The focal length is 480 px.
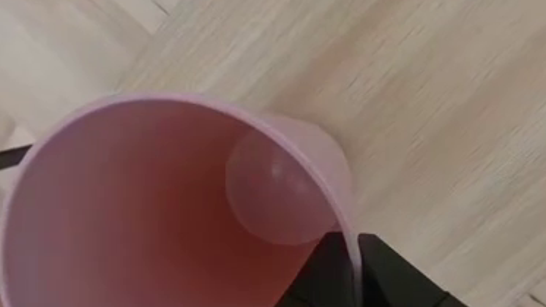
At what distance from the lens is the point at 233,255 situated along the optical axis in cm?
17.4

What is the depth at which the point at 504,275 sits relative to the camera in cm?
19.5

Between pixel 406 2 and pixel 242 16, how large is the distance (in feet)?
0.22

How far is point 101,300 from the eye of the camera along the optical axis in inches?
4.77

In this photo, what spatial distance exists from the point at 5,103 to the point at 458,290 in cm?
25.9

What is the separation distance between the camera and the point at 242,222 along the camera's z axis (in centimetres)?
19.1

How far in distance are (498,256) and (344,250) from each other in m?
0.13

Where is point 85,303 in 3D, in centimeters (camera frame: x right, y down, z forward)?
(-4.5, 3.6, 11.7)

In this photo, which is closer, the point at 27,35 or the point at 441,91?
the point at 441,91

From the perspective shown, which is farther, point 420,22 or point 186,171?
point 420,22

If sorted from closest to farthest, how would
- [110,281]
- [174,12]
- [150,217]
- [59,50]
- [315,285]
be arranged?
[315,285]
[110,281]
[150,217]
[174,12]
[59,50]

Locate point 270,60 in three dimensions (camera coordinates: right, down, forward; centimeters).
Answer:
(-0.1, -3.9, 19.9)

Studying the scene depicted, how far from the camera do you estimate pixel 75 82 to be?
266 mm

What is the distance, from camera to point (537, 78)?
17.8 cm

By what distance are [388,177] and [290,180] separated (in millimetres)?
45

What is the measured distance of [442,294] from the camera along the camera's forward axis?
7.2cm

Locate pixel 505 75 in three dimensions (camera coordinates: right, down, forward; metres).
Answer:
(0.093, -0.031, 0.180)

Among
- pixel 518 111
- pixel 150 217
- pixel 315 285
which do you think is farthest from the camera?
pixel 518 111

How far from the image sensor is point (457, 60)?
18.3 centimetres

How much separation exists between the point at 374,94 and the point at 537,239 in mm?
93

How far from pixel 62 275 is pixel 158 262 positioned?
34mm

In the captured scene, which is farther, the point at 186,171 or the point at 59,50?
the point at 59,50

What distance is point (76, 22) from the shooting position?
0.26 m
